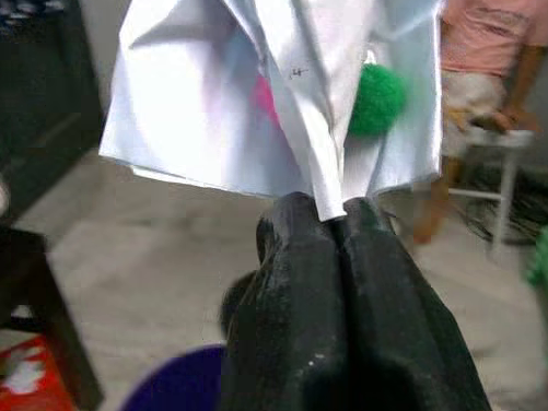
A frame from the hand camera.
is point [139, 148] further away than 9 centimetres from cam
Yes.
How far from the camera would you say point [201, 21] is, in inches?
The depth of point [201, 21] is 4.5 inches.
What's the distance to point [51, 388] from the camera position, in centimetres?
In this image, the depth of point [51, 388] is roughly 83.3 centimetres.
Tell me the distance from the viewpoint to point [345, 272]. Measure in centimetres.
The depth of point [345, 272] is 7.0 centimetres.
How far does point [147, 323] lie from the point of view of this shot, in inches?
Point [147, 323] is at a depth of 40.0 inches.
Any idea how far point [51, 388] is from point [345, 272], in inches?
The vector from point [51, 388] to point [345, 272] has a length of 36.5 inches.
